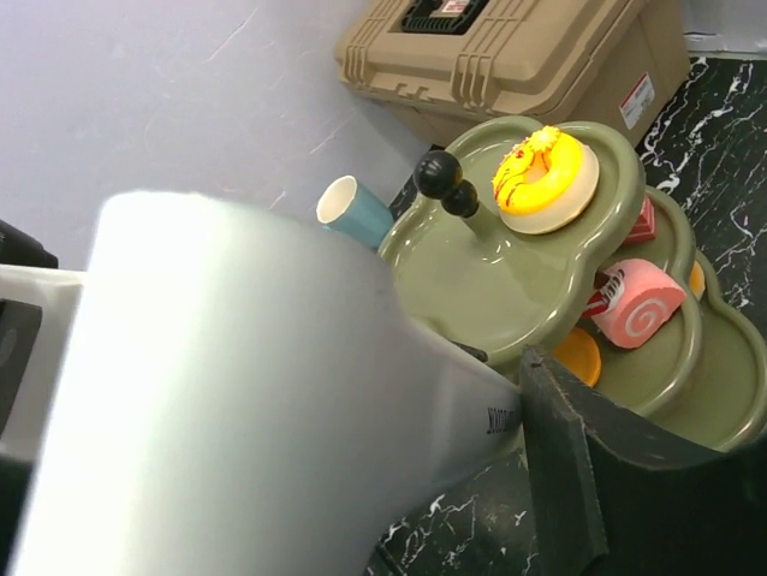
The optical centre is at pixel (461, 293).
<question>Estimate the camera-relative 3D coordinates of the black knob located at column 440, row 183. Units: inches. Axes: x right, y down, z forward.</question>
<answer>(-0.5, -2.5, 12.0)</answer>
